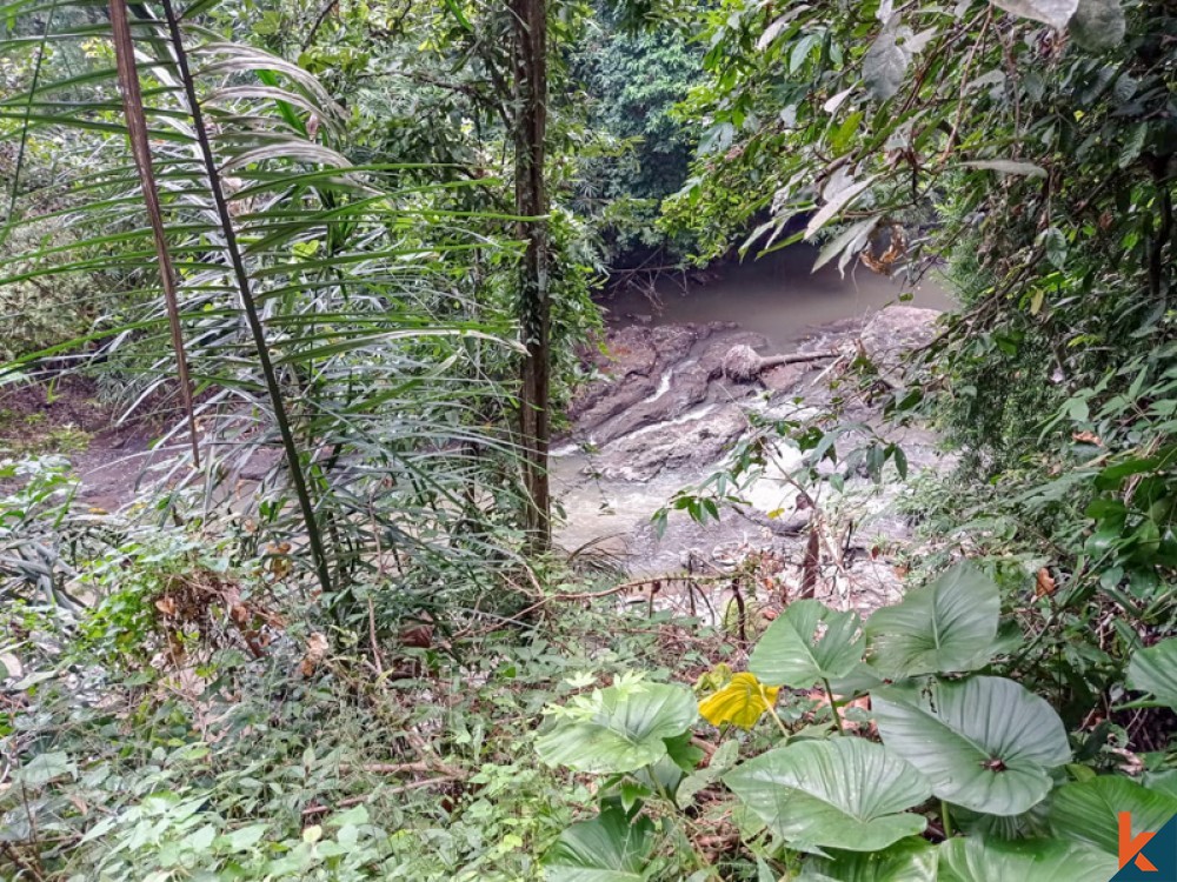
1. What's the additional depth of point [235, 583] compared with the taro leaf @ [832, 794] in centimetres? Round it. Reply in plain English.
The difference in camera distance, point [235, 583] minus the taro leaf @ [832, 794], is 44 cm.
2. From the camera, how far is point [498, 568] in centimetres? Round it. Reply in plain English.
Point [498, 568] appears at a camera distance of 211 cm.
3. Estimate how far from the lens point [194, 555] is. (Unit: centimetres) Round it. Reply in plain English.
Measured from the camera, point [194, 555] is 194 cm away.
